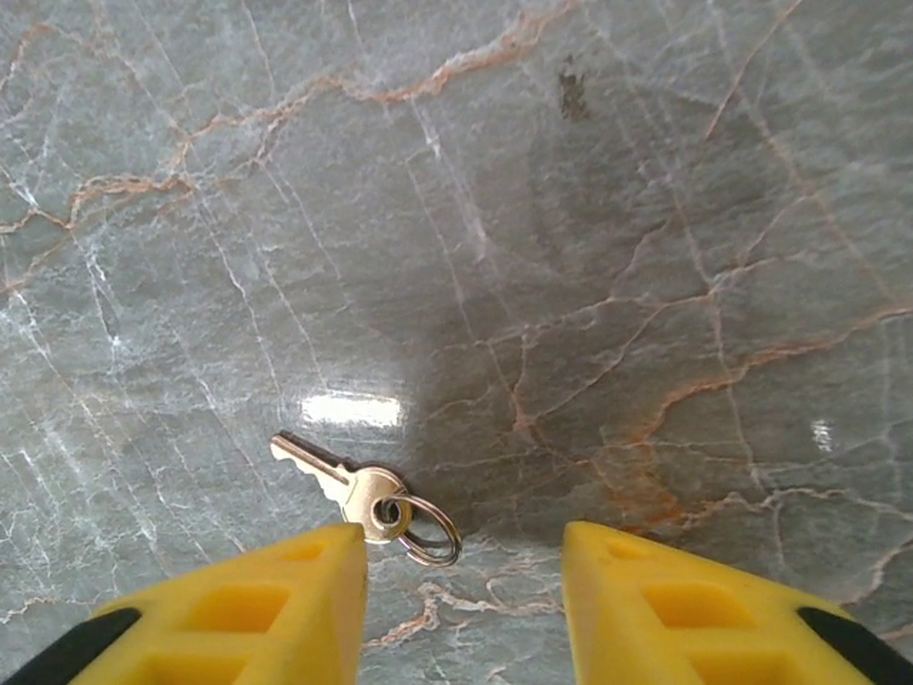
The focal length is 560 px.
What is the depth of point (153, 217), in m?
0.10
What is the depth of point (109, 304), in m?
0.11
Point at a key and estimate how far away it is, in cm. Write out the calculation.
Location: (360, 491)
Opposite edges: (308, 442), (405, 529)
Size in the image = √((405 - 308)² + (529 - 442)²) = 130 px
Real size ≈ 2.4 cm
Distance from the camera = focal length × real size / size in the image = 560 × 2.4 / 130 = 10.3 cm
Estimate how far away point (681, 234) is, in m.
0.07
